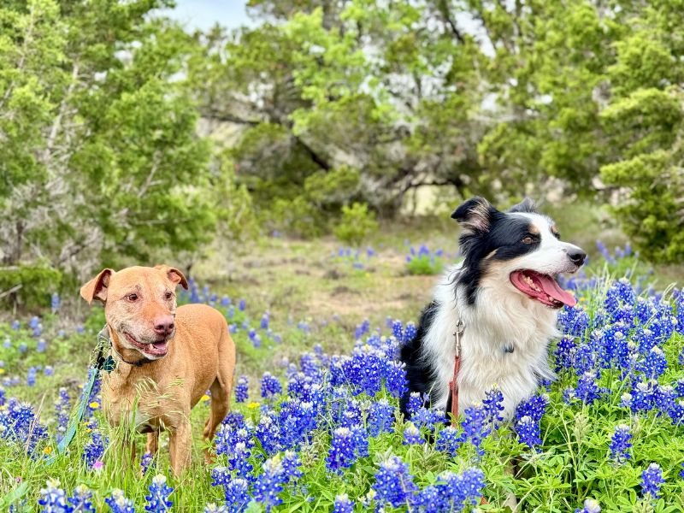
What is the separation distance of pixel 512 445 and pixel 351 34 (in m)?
17.3

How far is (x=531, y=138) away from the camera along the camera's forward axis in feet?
46.7

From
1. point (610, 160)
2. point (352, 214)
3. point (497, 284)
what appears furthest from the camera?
point (352, 214)

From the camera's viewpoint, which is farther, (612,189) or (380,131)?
(380,131)

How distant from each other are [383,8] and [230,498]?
18.7 metres

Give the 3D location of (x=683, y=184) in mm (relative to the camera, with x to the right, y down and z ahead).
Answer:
(5061, -1071, 9445)

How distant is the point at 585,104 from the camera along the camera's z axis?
1205 cm

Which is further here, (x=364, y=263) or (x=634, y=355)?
(x=364, y=263)

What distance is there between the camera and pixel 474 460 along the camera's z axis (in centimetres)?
271

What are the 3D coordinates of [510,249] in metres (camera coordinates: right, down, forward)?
(0.99, -0.04, 3.75)

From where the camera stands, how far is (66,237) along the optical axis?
8.61m

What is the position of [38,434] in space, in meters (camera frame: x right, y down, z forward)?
(-1.78, 1.05, 3.74)

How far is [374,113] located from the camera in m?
17.8

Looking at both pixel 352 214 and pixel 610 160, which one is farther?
pixel 352 214

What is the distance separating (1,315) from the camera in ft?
26.7

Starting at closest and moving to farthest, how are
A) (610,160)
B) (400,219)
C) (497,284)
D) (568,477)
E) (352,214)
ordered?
(568,477) → (497,284) → (610,160) → (352,214) → (400,219)

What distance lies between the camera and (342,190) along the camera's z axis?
17.7 metres

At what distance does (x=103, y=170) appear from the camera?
8.25m

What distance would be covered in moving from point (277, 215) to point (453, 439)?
623 inches

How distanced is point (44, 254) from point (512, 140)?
34.1ft

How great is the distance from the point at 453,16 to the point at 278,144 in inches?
270

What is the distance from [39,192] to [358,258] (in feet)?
25.4

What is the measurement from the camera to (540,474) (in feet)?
9.58
